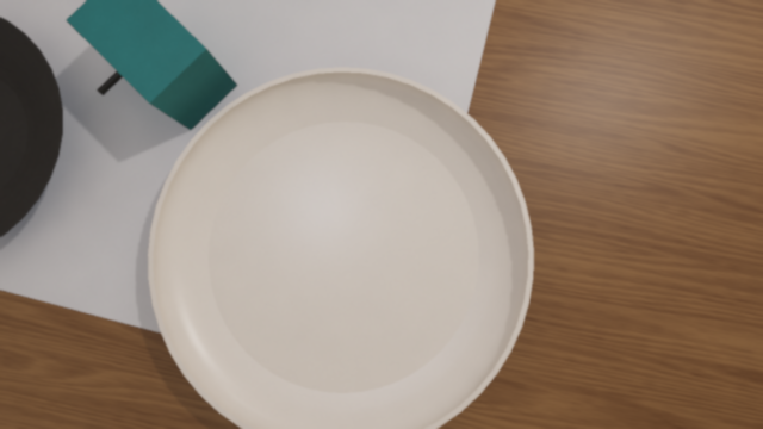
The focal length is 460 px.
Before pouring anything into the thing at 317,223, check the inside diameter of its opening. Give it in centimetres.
26
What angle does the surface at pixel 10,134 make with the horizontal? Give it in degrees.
0
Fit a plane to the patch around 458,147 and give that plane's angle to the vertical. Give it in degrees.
63
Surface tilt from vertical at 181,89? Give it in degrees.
0
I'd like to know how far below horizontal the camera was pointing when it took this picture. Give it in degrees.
85
